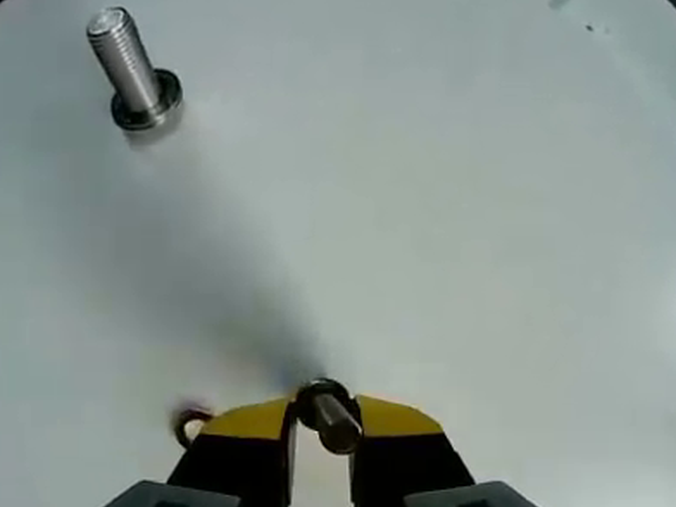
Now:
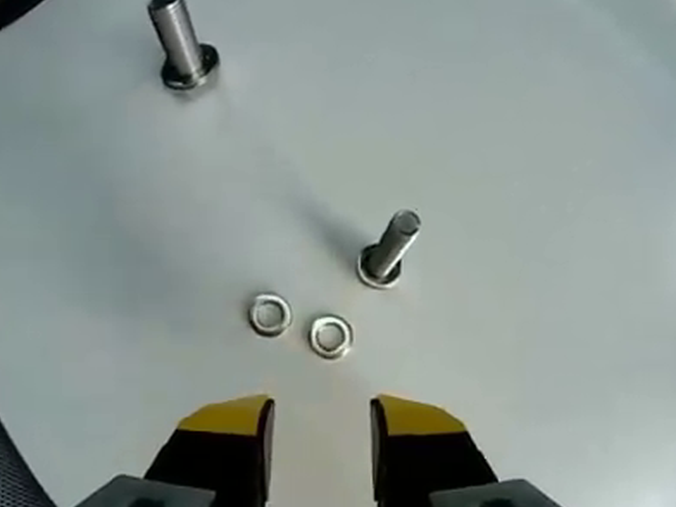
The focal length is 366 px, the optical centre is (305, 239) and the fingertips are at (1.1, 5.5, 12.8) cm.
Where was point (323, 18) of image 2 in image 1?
[327, 43]
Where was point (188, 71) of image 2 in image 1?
[143, 107]
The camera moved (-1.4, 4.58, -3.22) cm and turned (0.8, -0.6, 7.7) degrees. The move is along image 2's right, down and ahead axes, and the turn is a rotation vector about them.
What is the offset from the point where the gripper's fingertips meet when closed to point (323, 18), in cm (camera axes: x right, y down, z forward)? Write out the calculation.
Match in image 1: (327, 43)
Lens distortion: too large to triangulate
Depth by eye ≈ 21.3 cm
Right of the camera ≈ 1.2 cm
Down from the camera ≈ -14.9 cm
Offset = (right, down, depth) - fingertips = (1.2, -14.9, 21.3) - (1.1, 5.5, 12.8) = (0.1, -20.4, 8.5) cm
Would closing now pinch that exact spot? no
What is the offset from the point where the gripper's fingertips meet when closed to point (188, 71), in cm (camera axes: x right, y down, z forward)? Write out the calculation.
Match in image 1: (143, 107)
Lens distortion: too large to triangulate
Depth by eye ≈ 17.4 cm
Right of the camera ≈ -6.3 cm
Down from the camera ≈ -9.0 cm
Offset = (right, down, depth) - fingertips = (-6.3, -9.0, 17.4) - (1.1, 5.5, 12.8) = (-7.4, -14.5, 4.6) cm
Would closing now pinch that exact spot? no
